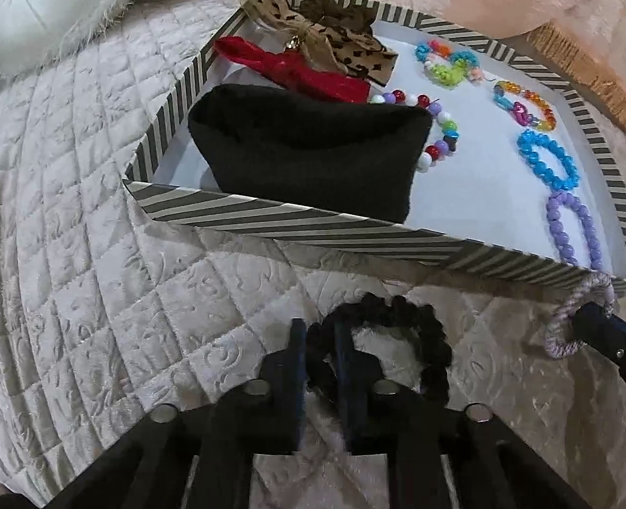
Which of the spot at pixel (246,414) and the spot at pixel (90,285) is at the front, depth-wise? The spot at pixel (246,414).
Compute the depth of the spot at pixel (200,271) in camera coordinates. Roughly 5.3 inches.
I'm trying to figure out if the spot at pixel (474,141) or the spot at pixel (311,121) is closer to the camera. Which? The spot at pixel (311,121).
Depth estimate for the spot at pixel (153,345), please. Roughly 4.6 inches.
